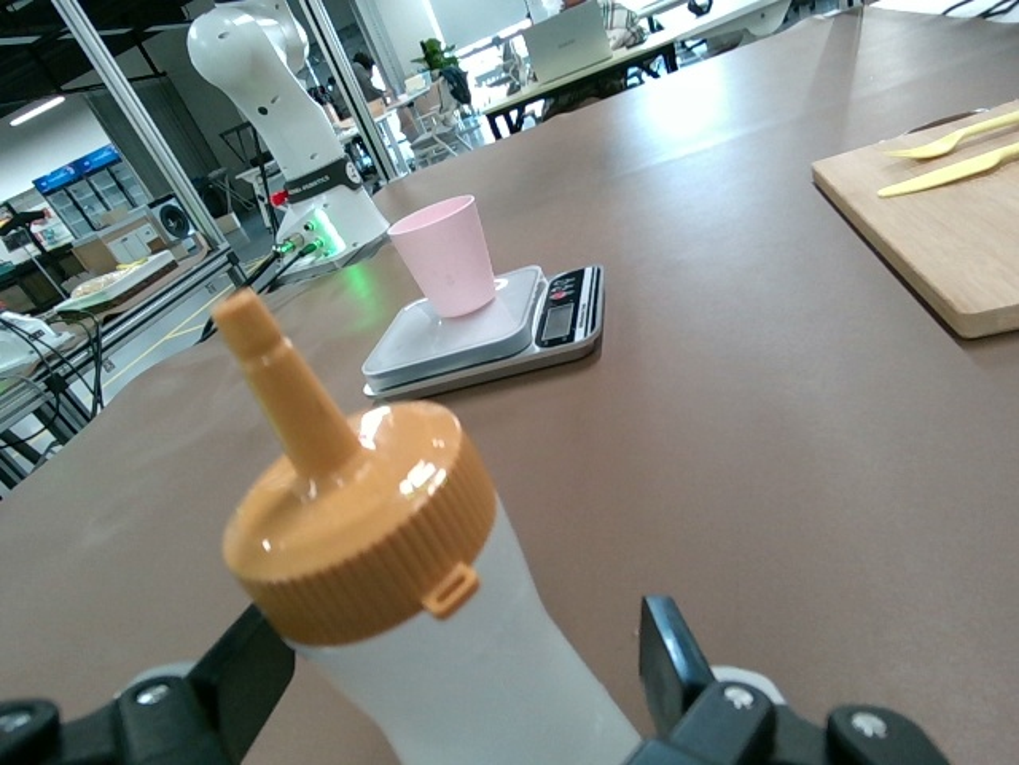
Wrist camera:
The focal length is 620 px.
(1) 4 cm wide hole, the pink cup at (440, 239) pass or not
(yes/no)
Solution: No
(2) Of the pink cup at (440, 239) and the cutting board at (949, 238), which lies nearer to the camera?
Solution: The cutting board
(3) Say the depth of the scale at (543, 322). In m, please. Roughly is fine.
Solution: 0.49 m
